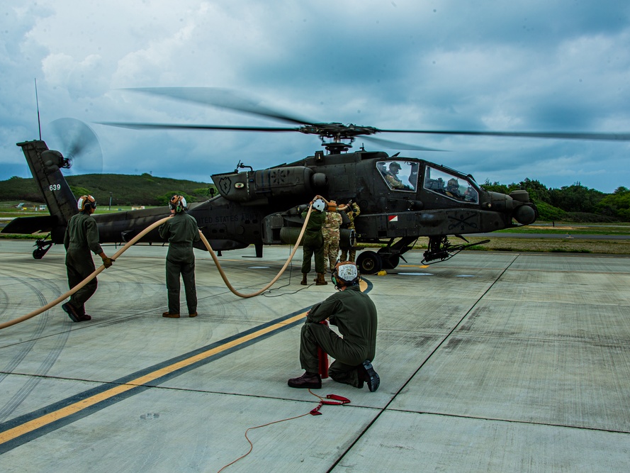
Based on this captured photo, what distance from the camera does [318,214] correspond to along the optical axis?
1140cm

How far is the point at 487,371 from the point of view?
17.4ft

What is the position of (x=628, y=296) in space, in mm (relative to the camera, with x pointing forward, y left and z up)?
(9691, -5720, -1097)

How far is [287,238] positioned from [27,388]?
28.9 feet

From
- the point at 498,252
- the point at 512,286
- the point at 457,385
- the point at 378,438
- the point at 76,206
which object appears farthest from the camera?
the point at 498,252

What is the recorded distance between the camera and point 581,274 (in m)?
13.1

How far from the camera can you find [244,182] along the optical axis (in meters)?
13.9

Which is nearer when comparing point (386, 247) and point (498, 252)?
point (386, 247)

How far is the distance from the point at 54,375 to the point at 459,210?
940cm

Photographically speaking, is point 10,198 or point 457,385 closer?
point 457,385

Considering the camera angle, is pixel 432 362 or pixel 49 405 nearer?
pixel 49 405

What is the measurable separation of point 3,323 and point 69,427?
3970 mm

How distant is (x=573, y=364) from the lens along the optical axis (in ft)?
18.2

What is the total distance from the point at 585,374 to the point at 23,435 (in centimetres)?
492

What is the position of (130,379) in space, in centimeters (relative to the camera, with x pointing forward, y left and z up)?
(503, 175, -135)

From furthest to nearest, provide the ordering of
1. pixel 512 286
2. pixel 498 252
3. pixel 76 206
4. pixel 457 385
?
pixel 498 252 > pixel 76 206 > pixel 512 286 > pixel 457 385

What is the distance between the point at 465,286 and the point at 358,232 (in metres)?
3.05

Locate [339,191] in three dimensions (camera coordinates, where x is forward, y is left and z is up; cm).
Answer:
(1323, -62, 111)

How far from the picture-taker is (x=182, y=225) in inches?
319

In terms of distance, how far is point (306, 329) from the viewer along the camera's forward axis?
4918 mm

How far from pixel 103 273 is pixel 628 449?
12.4 metres

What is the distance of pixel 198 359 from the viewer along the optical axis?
18.8 feet

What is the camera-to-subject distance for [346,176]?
13204 mm
